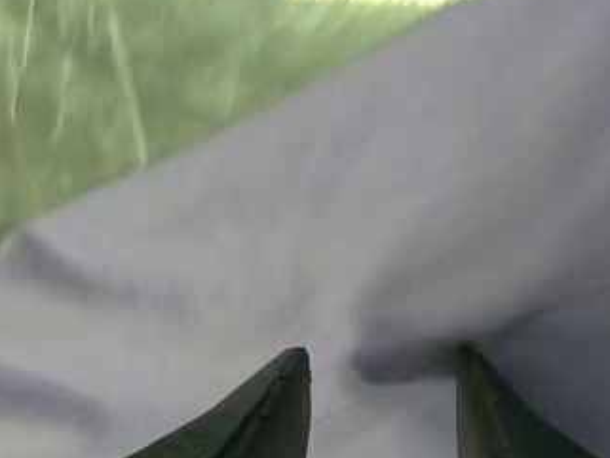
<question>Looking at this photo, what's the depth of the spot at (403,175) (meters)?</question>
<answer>The camera is 0.145 m from the spot at (403,175).</answer>
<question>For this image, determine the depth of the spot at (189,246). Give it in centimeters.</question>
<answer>I'd estimate 18.4 cm.</answer>
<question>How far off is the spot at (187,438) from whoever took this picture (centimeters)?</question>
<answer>It's 10.0 cm away.</answer>
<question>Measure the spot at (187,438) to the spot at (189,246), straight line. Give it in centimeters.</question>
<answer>Just about 8.8 cm.</answer>
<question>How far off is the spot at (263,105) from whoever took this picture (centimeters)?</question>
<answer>16.1 cm, roughly.</answer>
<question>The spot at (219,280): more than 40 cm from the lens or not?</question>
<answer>No.</answer>
